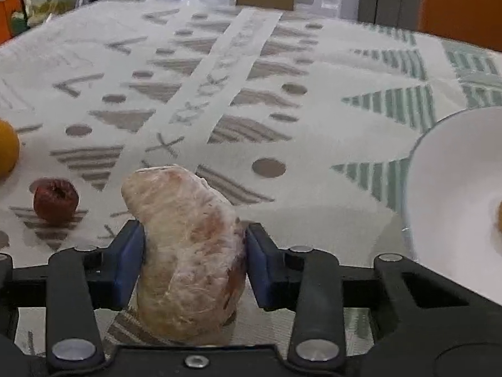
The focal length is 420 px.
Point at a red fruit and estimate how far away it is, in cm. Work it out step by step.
Position in the image: (56, 199)
Opposite edges: (56, 178), (56, 225)
Span in the image = 225 - 178 = 47 px
Actual span ≈ 2.5 cm
Distance = focal length * actual span / span in the image = 420 * 2.5 / 47 = 22.3 cm
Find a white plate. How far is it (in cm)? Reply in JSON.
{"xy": [480, 156], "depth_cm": 19.5}
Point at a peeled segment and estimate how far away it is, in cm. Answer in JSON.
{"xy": [189, 289], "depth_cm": 11.4}
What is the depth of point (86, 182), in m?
0.237
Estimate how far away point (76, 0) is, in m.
1.929
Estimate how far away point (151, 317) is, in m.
0.115
